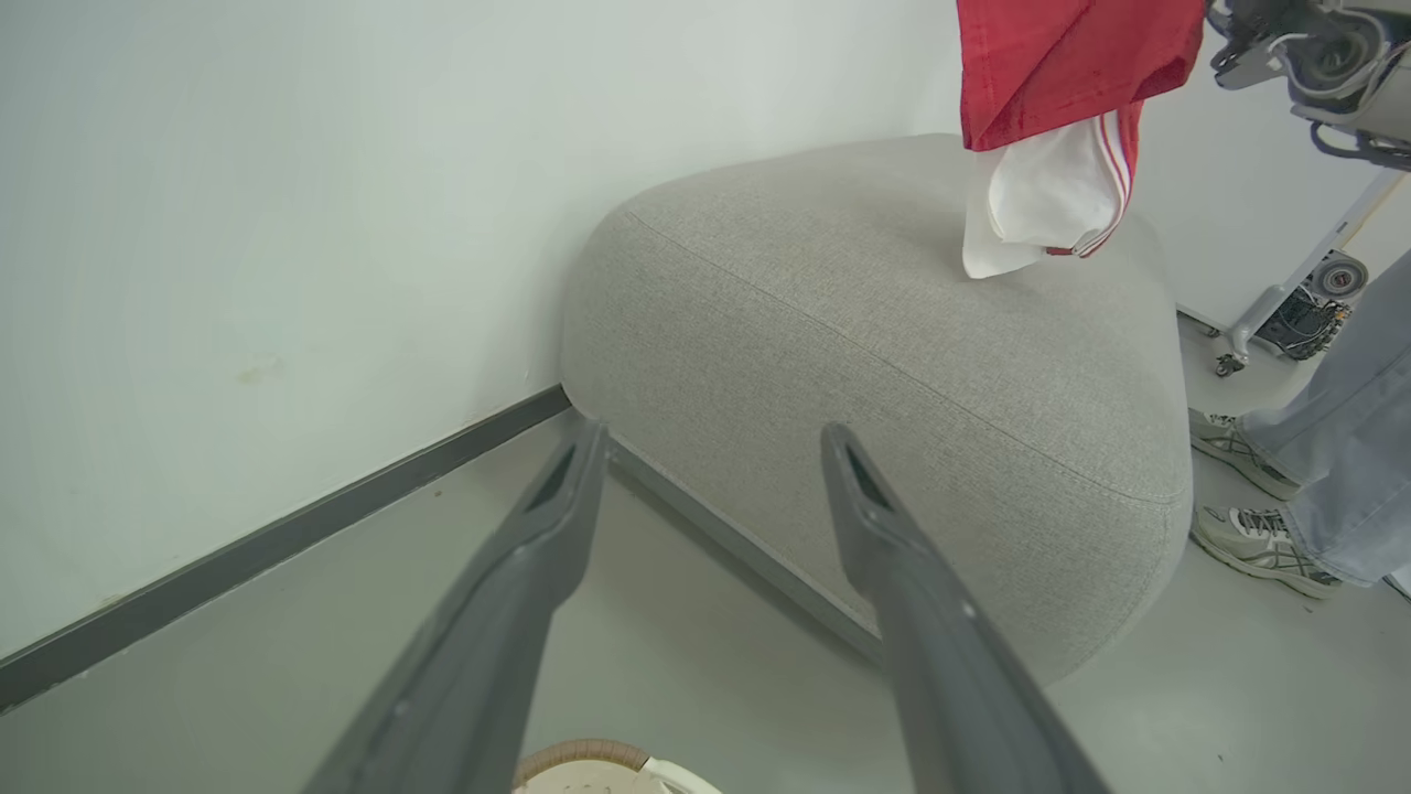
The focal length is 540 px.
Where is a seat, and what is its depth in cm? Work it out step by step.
Pixel: (881, 332)
Endpoints: (585, 246), (1190, 523)
Size in pixels = sqrt((1190 - 585)^2 + (523 - 246)^2) = 665 px
Actual size: about 52.8 cm
Distance = focal length * actual size / size in pixels = 540 * 52.8 / 665 = 42.9 cm
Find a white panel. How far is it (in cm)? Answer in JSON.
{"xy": [1047, 192], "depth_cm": 37.4}
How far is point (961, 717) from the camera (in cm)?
7.3
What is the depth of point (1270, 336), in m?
1.52
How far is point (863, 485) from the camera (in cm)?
10.9
